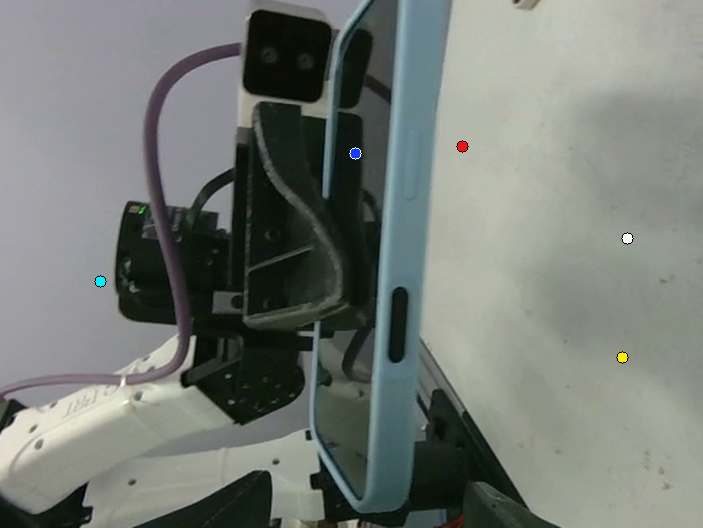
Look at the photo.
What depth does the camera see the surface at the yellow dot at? 0.301 metres
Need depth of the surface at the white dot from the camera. 0.297 metres
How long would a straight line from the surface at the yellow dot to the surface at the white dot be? 0.068 metres
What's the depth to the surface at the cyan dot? 0.703 metres
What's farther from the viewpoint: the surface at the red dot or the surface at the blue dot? the surface at the red dot
